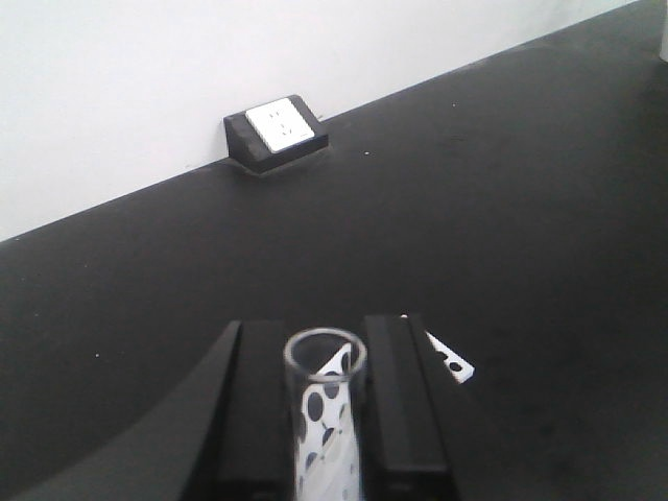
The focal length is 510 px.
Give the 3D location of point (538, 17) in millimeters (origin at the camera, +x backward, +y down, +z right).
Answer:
(-1291, -528, 534)

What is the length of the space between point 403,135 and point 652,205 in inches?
15.15

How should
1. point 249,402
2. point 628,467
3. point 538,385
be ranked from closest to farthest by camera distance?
point 249,402 → point 628,467 → point 538,385

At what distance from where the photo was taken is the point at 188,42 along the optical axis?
727mm

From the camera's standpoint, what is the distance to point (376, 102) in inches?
40.09

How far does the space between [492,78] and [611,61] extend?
11.82 inches

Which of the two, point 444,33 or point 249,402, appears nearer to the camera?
point 249,402

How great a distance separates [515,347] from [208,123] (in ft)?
1.807

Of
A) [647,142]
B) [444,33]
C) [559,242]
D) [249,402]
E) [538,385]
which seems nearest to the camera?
[249,402]

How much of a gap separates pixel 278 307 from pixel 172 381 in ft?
0.435

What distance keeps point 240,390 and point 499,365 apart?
43.6 centimetres

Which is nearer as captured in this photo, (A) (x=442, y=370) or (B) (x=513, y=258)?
(A) (x=442, y=370)

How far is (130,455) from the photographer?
72mm

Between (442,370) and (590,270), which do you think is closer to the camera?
(442,370)

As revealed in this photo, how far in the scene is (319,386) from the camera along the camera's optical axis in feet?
0.329

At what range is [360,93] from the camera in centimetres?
99.5

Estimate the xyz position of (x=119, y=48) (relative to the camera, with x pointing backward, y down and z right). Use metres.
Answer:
(-0.671, -0.234, -0.264)

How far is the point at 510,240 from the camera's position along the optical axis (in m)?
0.643

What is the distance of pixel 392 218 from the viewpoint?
69.2 cm

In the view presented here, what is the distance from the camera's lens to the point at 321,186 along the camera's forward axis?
76.6 centimetres

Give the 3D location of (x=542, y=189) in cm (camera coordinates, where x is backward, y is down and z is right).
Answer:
(-73.9, -5.6, 31.2)

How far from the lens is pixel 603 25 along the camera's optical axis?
4.604 ft

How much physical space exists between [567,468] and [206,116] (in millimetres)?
649
